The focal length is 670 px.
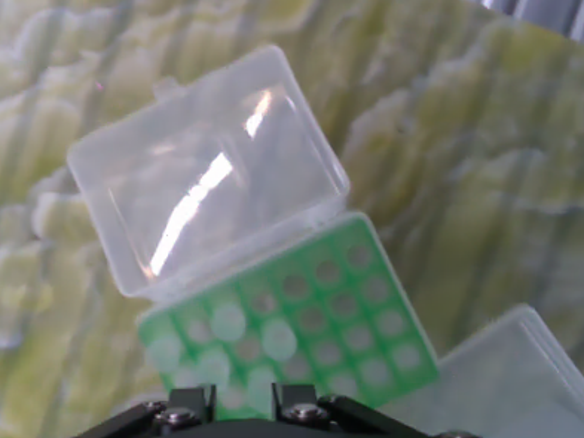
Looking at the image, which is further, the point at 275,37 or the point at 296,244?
the point at 275,37

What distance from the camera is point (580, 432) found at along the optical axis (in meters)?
0.456

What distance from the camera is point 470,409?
1.501 feet

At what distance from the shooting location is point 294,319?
12.32 inches

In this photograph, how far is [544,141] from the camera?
1.463 ft

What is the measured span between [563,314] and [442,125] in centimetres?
14.9

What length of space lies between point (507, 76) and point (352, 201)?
12.7 cm

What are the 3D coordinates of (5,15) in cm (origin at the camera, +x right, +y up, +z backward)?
(-18.7, 13.3, -42.9)

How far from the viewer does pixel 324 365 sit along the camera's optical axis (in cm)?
31.7

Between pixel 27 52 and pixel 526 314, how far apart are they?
1.127ft

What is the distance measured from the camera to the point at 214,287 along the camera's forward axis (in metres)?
0.311

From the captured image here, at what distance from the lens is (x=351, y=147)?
44.3cm

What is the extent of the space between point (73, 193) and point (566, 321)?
337 mm

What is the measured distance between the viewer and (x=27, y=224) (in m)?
0.441

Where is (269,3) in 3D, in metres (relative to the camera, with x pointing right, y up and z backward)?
(-0.014, 0.139, -0.433)

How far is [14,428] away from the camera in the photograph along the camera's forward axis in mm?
453

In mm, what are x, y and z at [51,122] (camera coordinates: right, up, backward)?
(-159, 64, -436)

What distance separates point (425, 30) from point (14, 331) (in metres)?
0.338

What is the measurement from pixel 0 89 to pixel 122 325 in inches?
6.94

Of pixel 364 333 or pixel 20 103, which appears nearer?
pixel 364 333

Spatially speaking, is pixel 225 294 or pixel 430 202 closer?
pixel 225 294
